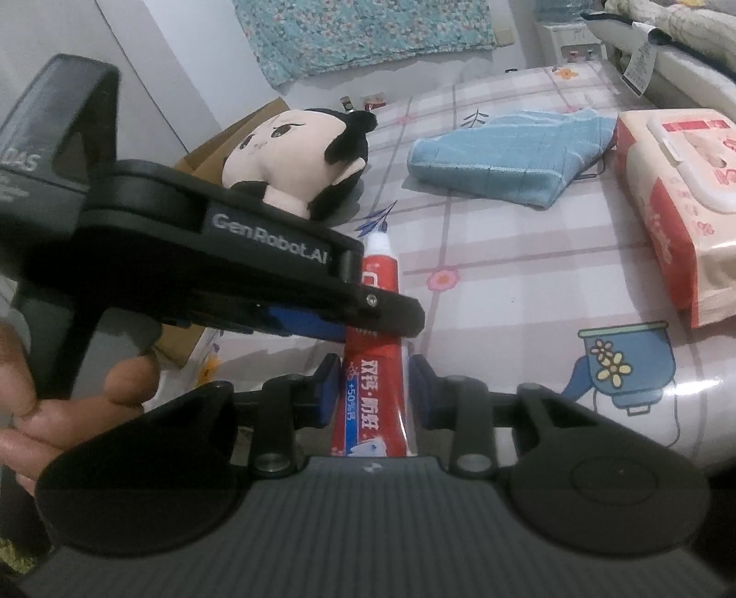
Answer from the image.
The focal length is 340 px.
Prompt: From the camera's point of view, is the spot at 222,102 or the spot at 434,290 farther away?
Response: The spot at 222,102

Prompt: Find the depth of the spot at 482,175. Give it in m. A rough figure will do.
Response: Roughly 0.26 m

Prompt: How far from the spot at 494,328 is the spot at 482,175? Give it in m. A rough figure will do.
Response: Roughly 0.14 m

Prompt: If you measured from the camera, would the spot at 101,188 or the spot at 494,328 be closer?
Response: The spot at 101,188

Prompt: am i right that the spot at 525,279 is further from camera than the spot at 191,105
Response: No

Prompt: Tell me how far it is between the spot at 525,279 and the spot at 101,188. Give it in m. A rough figure will do.
Response: Roughly 0.21 m

Prompt: What's the straight distance from the spot at 222,102 over to the spot at 434,290? Give it in m. A rough figure will do.
Response: Roughly 1.64 m

